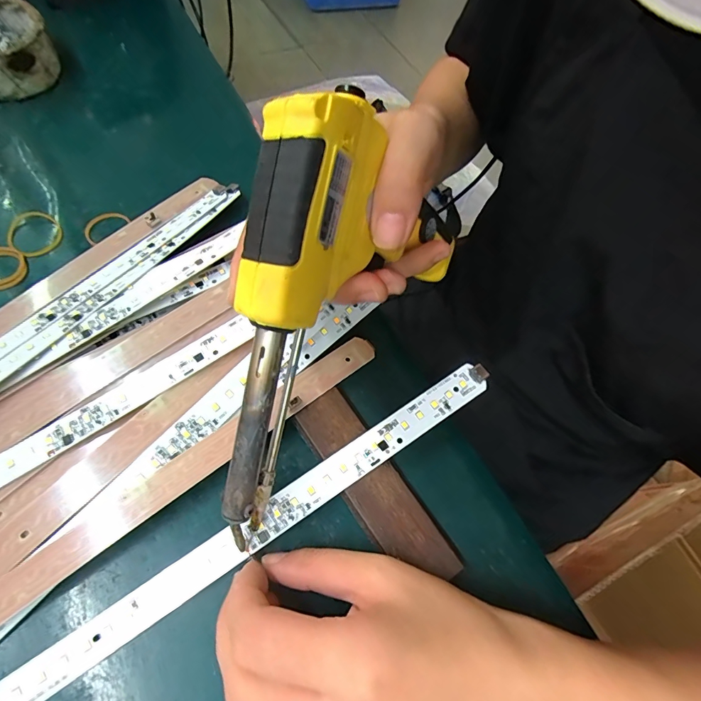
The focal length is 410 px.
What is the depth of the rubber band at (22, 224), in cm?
28.3
